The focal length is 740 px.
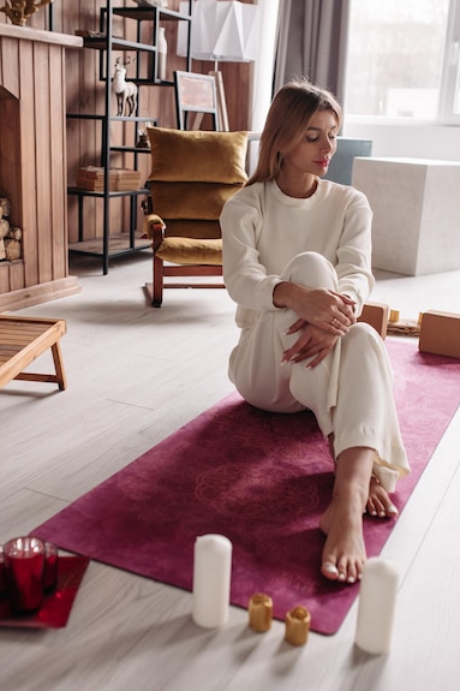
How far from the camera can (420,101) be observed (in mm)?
5450

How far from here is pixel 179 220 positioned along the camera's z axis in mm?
3650

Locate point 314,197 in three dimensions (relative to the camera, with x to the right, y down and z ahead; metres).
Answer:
(0.22, -0.39, 1.97)

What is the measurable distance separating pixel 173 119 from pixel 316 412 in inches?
159

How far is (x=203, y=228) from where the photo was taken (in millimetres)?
3618

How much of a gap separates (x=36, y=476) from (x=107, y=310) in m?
1.58

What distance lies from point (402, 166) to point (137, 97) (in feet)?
5.38

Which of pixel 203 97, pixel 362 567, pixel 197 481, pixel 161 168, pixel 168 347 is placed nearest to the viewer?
pixel 362 567

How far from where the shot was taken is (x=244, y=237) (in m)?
1.92

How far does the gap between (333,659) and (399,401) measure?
3.98ft

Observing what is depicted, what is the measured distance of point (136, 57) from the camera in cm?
461

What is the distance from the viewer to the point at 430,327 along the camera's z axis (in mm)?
2787

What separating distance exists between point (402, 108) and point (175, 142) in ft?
8.28

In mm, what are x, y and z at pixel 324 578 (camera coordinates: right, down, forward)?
(173, 424, 1360)

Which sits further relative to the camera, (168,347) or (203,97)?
(203,97)

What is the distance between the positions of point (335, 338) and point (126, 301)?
1950 millimetres

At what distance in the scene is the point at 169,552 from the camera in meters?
1.43

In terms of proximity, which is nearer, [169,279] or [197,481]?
[197,481]

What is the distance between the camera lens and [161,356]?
2.66 metres

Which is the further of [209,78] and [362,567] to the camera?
[209,78]

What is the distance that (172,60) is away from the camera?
5.11 meters

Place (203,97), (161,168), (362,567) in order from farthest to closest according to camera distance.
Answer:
(203,97) → (161,168) → (362,567)

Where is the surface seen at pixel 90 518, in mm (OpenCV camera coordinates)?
(-286, 355, 1529)
